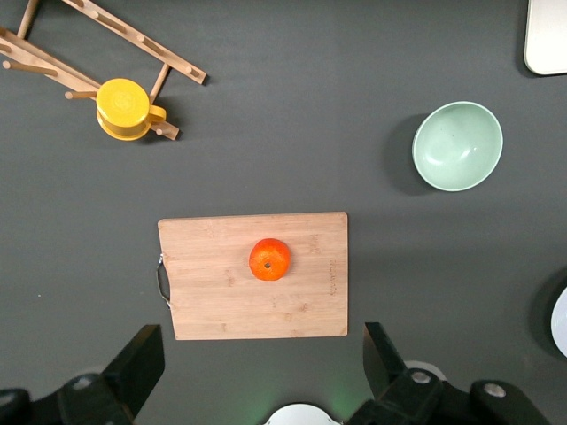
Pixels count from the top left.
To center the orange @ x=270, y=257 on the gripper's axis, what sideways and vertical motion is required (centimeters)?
1.5 cm to the left / 3.8 cm down
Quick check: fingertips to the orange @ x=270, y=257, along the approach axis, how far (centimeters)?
approx. 38.8 cm
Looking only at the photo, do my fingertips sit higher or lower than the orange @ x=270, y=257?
lower
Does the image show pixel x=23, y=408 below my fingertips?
yes
